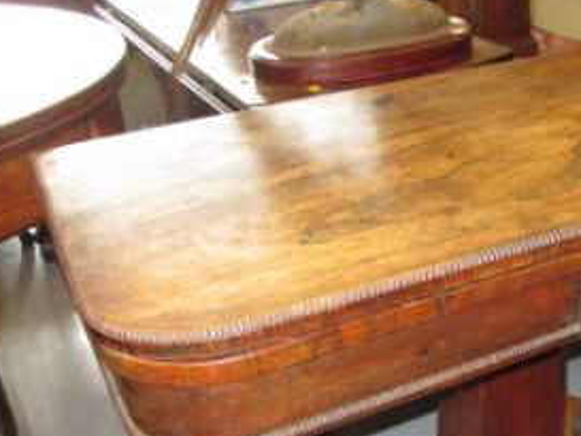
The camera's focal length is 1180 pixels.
camera depth of the wooden tabletop at column 224, row 45 = 2.0 m
the brown dome-shaped object camera depth = 1.7 m
direct distance the brown dome-shaped object at column 360, row 41–the wooden tabletop at column 224, row 45 = 0.4 m
